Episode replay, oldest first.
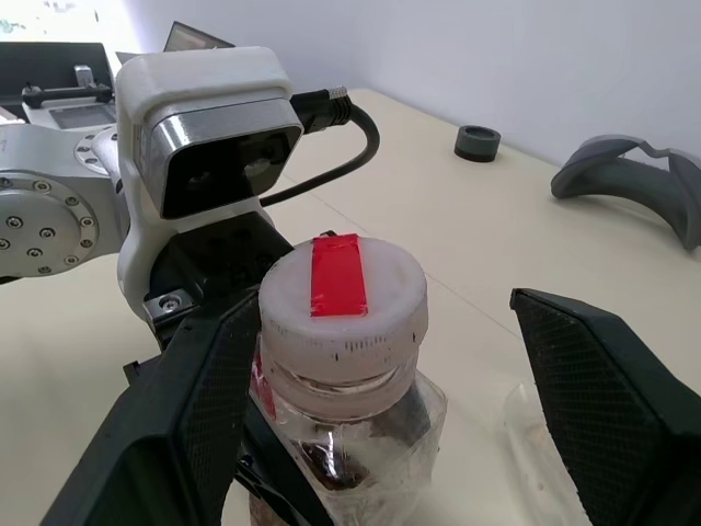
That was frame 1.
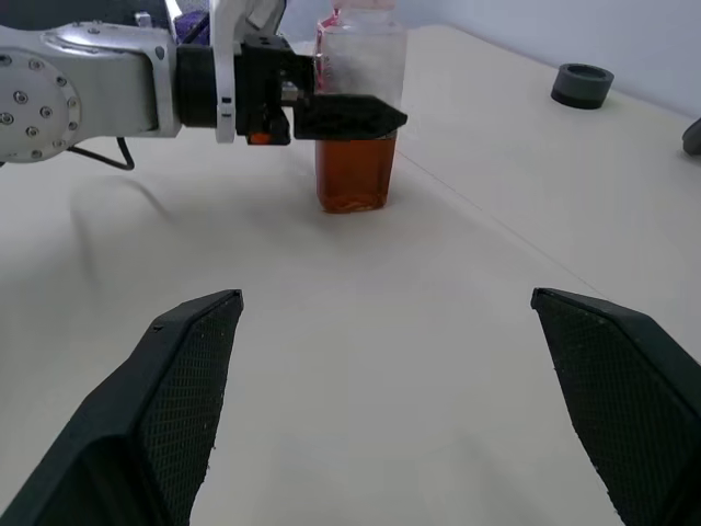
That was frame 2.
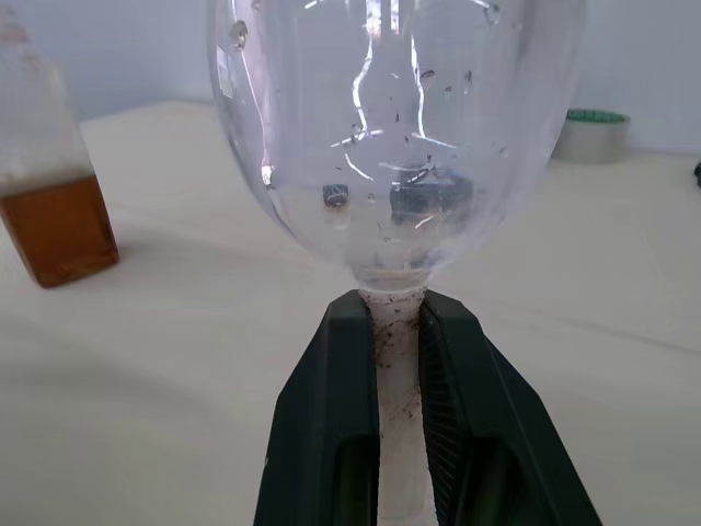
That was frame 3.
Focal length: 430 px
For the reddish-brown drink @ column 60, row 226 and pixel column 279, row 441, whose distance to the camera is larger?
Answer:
the reddish-brown drink @ column 60, row 226
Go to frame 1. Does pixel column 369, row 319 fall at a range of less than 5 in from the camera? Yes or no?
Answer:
yes
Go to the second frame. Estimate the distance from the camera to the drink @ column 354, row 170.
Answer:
12.5 in
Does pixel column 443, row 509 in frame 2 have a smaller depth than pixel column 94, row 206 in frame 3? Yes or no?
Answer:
yes
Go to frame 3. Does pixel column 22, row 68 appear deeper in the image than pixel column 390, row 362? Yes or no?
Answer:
yes
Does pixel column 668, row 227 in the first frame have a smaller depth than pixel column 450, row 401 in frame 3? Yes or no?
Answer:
no
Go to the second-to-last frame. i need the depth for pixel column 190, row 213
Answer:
13.0 in
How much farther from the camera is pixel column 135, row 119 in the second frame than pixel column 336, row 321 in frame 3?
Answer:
6.9 in
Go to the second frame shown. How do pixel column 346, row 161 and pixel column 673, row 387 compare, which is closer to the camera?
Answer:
pixel column 673, row 387
